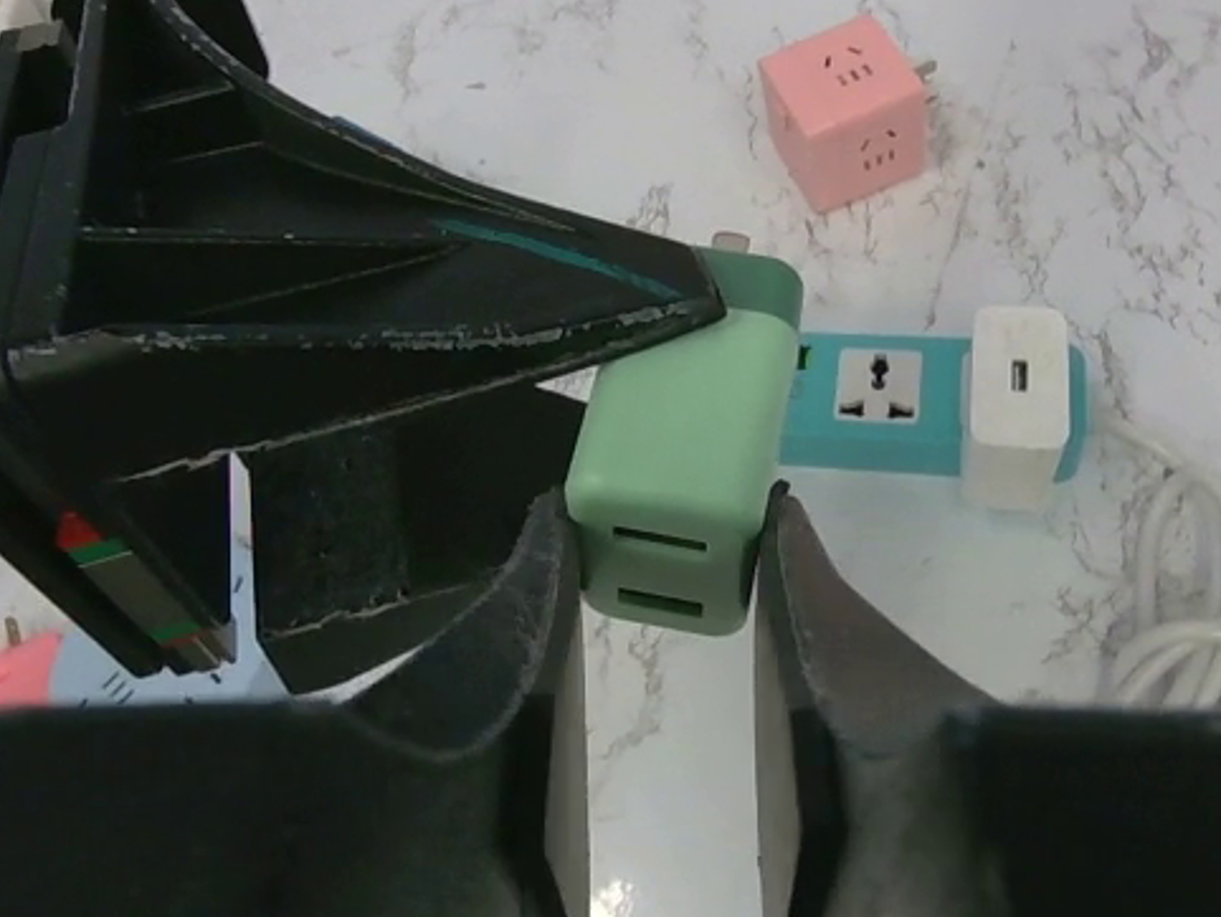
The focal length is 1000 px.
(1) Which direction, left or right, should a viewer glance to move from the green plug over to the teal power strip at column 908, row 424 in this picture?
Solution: right
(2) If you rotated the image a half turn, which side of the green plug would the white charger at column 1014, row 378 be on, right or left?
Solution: left
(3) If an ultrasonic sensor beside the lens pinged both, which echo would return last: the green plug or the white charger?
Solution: the white charger
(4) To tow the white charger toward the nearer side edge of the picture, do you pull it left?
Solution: no
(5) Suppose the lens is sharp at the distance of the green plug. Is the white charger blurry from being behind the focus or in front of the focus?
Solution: behind the focus
